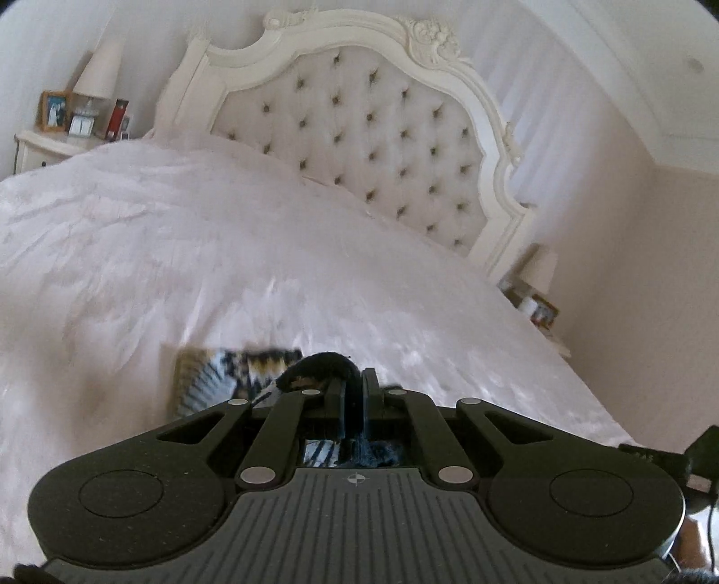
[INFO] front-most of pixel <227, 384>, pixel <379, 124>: pixel <227, 384>
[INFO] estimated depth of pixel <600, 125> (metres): 1.30
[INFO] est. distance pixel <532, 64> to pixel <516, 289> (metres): 1.19
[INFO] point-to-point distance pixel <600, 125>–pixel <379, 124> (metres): 1.32
